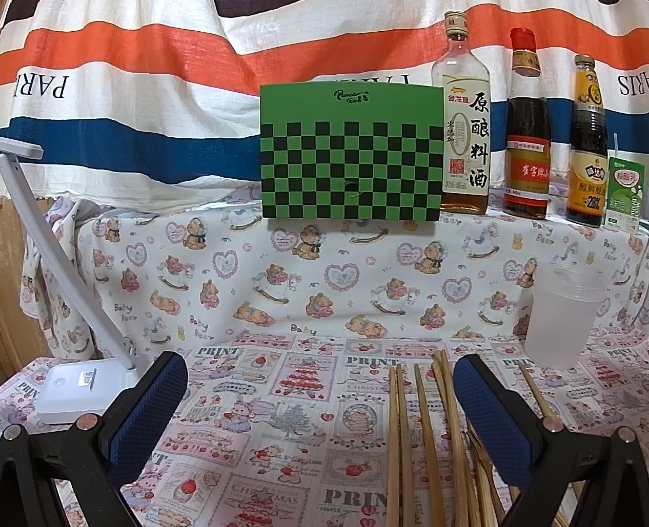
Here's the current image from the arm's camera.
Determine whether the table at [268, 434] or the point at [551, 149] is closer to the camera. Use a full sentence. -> Between the table at [268, 434] and the point at [551, 149], the one more in the foreground is the table at [268, 434].
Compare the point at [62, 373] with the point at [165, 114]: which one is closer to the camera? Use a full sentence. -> Weighing the point at [62, 373] against the point at [165, 114] for camera distance, the nearer is the point at [62, 373].
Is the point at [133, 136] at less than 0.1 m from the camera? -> no
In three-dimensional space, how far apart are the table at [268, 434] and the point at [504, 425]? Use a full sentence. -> The table at [268, 434] and the point at [504, 425] sit about 0.196 m from each other.
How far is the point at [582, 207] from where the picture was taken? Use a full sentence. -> Seen from the camera, the point at [582, 207] lies at a depth of 0.314 m.
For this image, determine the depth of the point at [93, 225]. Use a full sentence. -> Measured from the camera, the point at [93, 225] is 0.341 m away.
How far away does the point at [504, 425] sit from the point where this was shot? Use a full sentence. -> From where the picture was taken, the point at [504, 425] is about 0.067 m away.
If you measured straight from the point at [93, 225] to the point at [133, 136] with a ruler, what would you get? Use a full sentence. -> The straight-line distance between the point at [93, 225] and the point at [133, 136] is 0.133 m.
